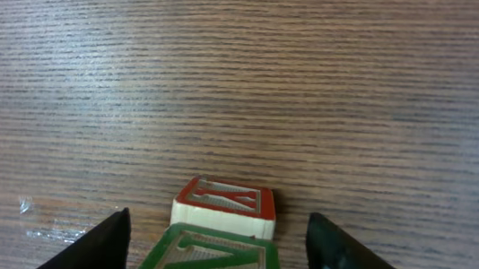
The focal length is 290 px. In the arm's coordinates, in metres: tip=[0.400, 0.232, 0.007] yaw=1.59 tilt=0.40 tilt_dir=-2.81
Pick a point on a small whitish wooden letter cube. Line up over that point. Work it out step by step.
Small whitish wooden letter cube: at (217, 204)
Spot straight below the gripper: (217, 226)
Gap right in the image ≈ 0.001 m
Gap up in the image ≈ 0.009 m
Image right, in the arm's axes = (cos(yaw), sin(yaw)) = (cos(1.59), sin(1.59)) = (-0.019, 1.000)
Image up, in the arm's axes = (-sin(yaw), cos(yaw)) = (-1.000, -0.019)
Move = gap right · image right + gap up · image up = 0.001 · (-0.019, 1.000) + 0.009 · (-1.000, -0.019) = (-0.009, 0.001) m
Target = tip + move = (0.400, 0.232) + (-0.009, 0.001) = (0.391, 0.233) m
Length of the move = √((-0.009)² + 0.001²) = 0.009 m
Lined up to begin with (within 0.02 m)? 0.009 < 0.02, so yes
